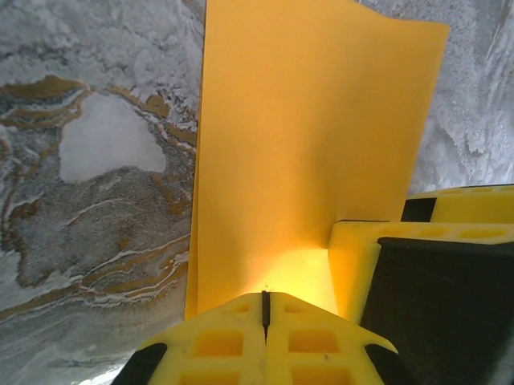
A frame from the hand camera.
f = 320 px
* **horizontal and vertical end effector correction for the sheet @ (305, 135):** right 0.5 inches and up 1.8 inches
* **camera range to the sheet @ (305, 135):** 3.9 inches
